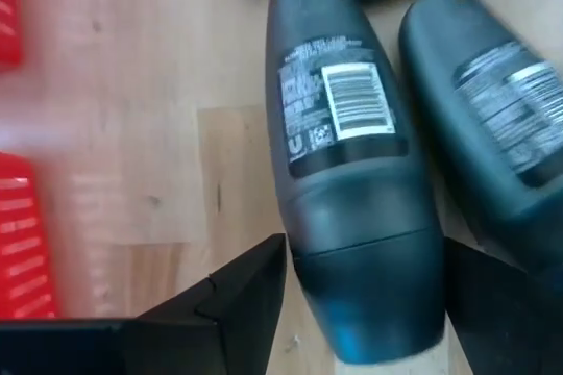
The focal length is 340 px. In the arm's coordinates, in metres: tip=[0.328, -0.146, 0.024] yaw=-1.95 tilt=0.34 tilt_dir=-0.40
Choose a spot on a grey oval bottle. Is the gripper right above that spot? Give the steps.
Grey oval bottle: pixel (352, 198)
Where the gripper would land: (361, 249)
Offset right in the picture ≈ -0.004 m
Offset up in the picture ≈ 0.017 m
Picture right, in the arm's axes = (cos(yaw), sin(yaw)) = (cos(-1.95), sin(-1.95)) = (-0.370, -0.929)
Picture up, in the arm's axes = (-sin(yaw), cos(yaw)) = (0.929, -0.370)
Move = offset right × picture right + offset up × picture up = -0.004 × (-0.370, -0.929) + 0.017 × (0.929, -0.370) = (0.017, -0.003) m
New position = tip + move = (0.328, -0.146) + (0.017, -0.003) = (0.345, -0.149) m
Length of the move = √(0.017² + (-0.003)²) = 0.017 m
Lined up (within 0.02 m)? 0.017 < 0.02, so yes
